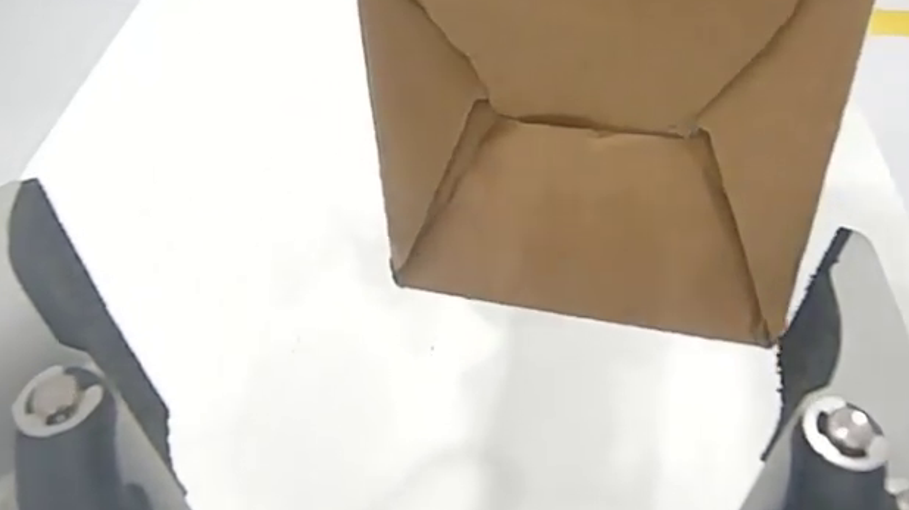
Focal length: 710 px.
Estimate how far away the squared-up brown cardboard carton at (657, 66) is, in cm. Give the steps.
Real size ≈ 7.8 cm
Edge pixels: (360, 19), (846, 96)
Size in pixels = √((846 - 360)² + (96 - 19)²) = 492 px
Depth = focal length · real size / size in pixels = 710 · 7.8 / 492 = 11.3 cm
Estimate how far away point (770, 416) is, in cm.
35.9
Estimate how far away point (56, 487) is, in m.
0.070
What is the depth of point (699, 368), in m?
0.378
